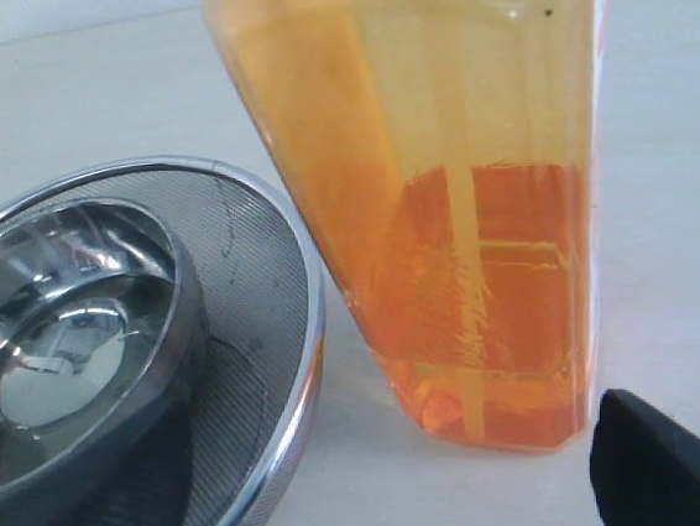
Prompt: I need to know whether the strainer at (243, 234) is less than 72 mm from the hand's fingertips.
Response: no

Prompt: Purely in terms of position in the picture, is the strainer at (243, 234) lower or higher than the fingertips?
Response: higher

